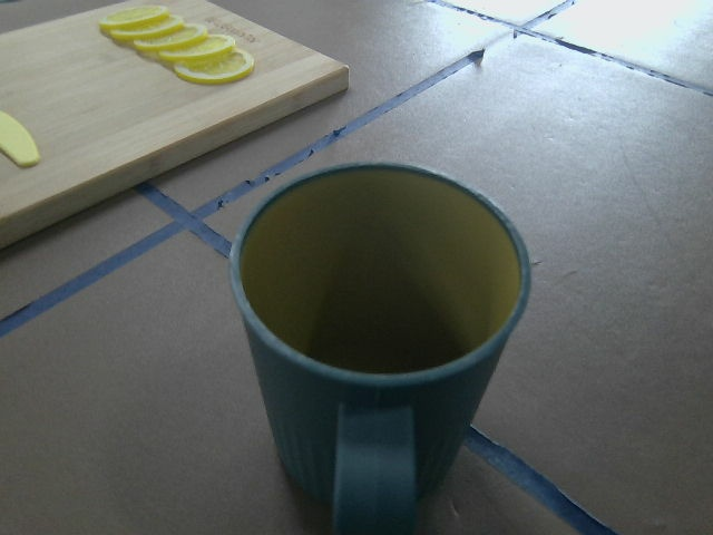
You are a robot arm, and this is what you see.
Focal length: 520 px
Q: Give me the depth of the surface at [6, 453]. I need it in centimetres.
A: ~19.7 cm
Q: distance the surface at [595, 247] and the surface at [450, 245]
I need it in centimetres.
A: ~14.9 cm
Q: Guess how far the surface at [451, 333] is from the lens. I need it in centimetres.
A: ~19.7 cm
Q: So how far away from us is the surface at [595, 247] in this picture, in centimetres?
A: ~28.8 cm
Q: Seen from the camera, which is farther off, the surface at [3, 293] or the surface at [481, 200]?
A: The surface at [3, 293]
